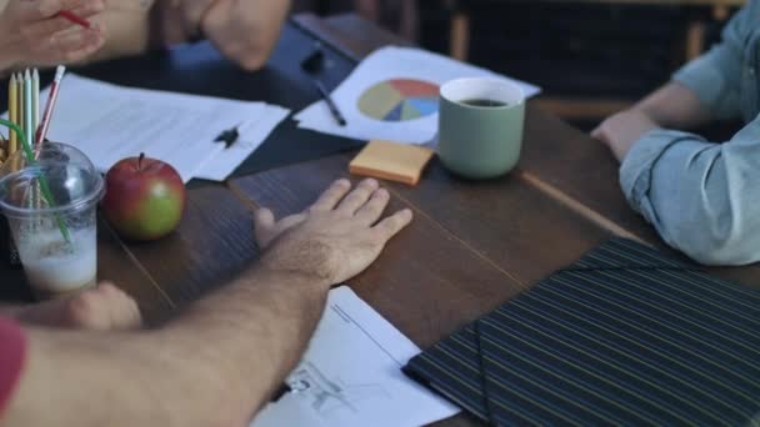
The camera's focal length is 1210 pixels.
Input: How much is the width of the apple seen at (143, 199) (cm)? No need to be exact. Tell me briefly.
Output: roughly 7 cm
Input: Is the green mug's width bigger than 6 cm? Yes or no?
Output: Yes
